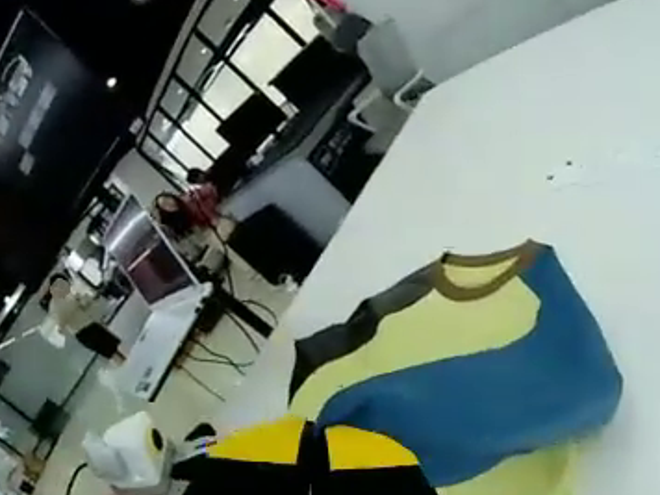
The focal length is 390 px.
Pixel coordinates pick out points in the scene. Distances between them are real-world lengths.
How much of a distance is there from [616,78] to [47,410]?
6.08 meters

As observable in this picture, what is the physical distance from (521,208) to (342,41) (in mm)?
2367

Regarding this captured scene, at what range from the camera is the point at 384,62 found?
2.17 m

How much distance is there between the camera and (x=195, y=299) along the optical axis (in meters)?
0.73

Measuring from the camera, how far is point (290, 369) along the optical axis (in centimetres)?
57.3

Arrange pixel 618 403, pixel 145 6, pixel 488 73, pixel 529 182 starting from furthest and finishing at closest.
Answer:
pixel 145 6 → pixel 488 73 → pixel 529 182 → pixel 618 403

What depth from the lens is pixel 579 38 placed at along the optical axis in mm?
613

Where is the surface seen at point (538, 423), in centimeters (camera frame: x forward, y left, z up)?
(22.0, -14.3, -11.9)

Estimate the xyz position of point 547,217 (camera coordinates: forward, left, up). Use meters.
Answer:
(0.400, -0.251, 0.033)

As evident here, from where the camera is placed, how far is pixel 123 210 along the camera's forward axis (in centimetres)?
73.0

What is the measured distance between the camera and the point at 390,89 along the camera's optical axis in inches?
88.20

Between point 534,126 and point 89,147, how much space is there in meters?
0.76

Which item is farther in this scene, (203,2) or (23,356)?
(23,356)

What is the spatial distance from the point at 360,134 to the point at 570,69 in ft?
6.36

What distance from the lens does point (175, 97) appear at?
4939 millimetres

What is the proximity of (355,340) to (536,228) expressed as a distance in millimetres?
264

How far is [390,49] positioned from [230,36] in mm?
2583

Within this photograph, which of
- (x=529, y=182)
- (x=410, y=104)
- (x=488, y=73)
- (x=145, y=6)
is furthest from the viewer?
(x=145, y=6)

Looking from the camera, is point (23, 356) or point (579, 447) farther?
point (23, 356)

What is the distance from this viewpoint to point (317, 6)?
2.30 m

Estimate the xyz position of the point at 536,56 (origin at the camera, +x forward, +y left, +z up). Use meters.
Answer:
(0.705, -0.464, 0.418)

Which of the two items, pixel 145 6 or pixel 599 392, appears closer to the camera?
pixel 599 392

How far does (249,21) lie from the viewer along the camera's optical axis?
3591 millimetres
